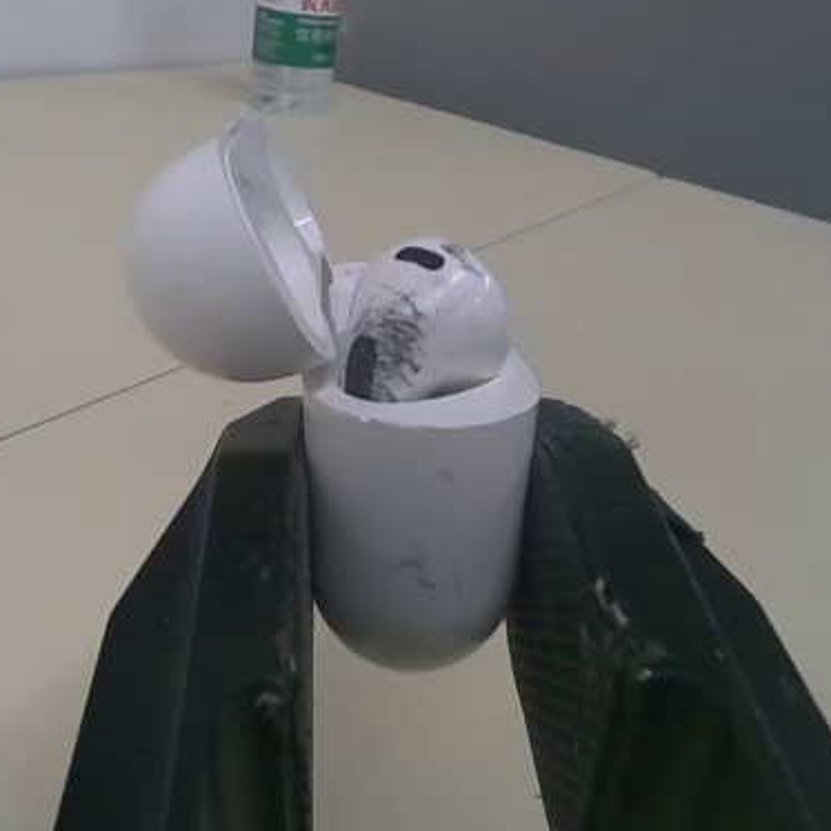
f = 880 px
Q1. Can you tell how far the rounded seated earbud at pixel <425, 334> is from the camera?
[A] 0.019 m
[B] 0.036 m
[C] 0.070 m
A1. [C]

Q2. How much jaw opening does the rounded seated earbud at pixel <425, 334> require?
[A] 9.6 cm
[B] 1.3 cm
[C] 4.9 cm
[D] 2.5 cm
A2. [B]

